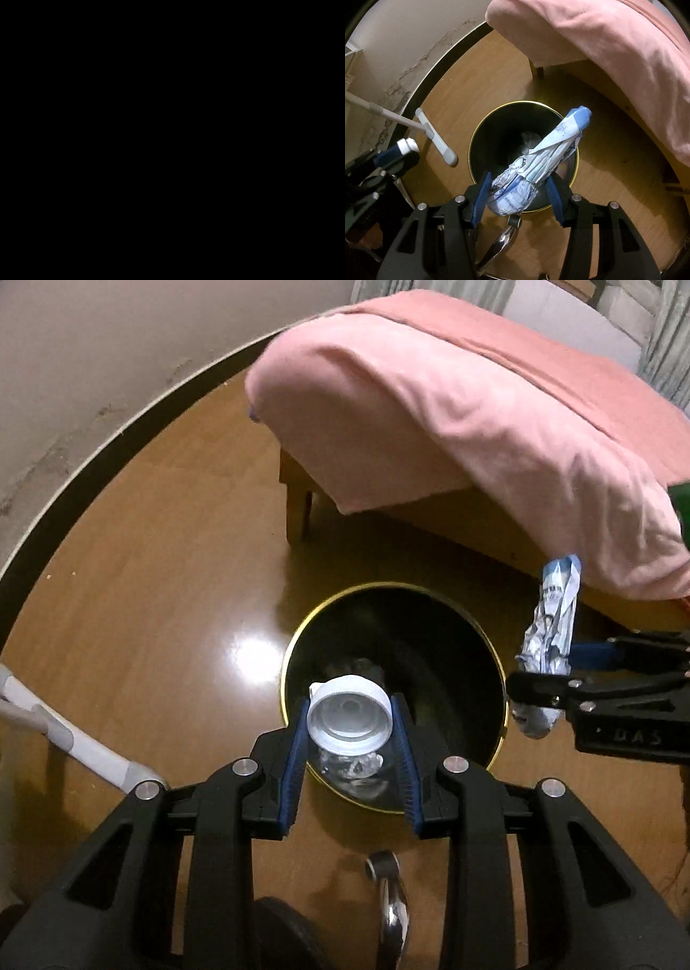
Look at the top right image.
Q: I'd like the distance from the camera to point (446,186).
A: Roughly 565 mm.
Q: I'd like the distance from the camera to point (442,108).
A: Roughly 663 mm.
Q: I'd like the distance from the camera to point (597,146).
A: Roughly 472 mm.
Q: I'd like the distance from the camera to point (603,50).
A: Roughly 147 mm.
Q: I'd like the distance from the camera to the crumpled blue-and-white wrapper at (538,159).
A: Roughly 98 mm.
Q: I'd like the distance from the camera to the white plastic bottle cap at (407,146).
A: Roughly 109 mm.
